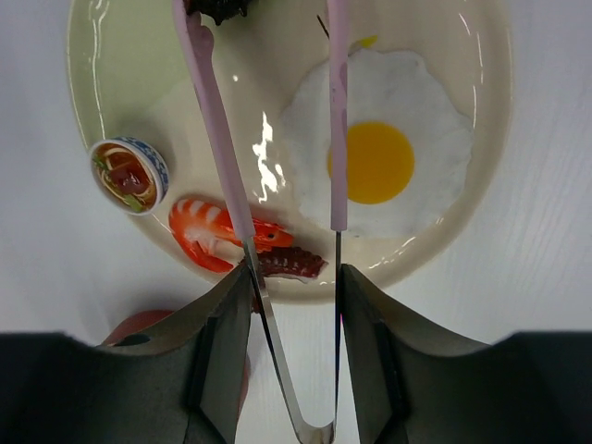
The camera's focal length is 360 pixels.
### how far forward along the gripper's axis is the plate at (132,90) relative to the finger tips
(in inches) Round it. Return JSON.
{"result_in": 4}

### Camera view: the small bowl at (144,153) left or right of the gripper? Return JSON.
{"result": "left"}

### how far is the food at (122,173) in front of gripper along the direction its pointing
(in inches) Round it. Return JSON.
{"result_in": 2}

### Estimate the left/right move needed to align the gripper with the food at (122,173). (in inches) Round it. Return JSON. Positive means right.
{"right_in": -3}

